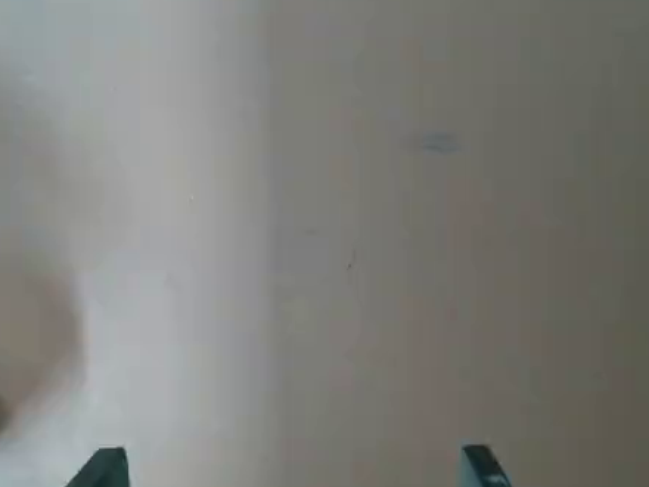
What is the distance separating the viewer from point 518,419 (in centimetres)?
60.2

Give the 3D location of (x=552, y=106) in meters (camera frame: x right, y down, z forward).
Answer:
(0.233, -0.140, 0.583)

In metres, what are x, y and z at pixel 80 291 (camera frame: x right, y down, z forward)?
(-0.264, 0.052, 0.619)

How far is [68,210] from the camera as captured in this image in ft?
2.016

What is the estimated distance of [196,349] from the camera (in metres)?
0.616

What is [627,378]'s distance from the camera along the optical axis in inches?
23.38

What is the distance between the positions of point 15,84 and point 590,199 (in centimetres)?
61.7

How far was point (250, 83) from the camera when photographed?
1.959 feet

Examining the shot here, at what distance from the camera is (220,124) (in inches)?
23.67

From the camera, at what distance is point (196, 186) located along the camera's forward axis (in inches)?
23.85

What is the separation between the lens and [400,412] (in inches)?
23.96

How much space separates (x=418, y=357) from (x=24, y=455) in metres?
0.451

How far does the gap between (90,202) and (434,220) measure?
365mm

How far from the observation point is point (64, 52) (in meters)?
0.605

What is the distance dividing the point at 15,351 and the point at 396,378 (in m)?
0.418

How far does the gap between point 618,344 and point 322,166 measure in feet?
1.193

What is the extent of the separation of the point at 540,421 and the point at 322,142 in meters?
0.375

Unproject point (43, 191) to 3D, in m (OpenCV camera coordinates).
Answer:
(-0.302, -0.056, 0.615)
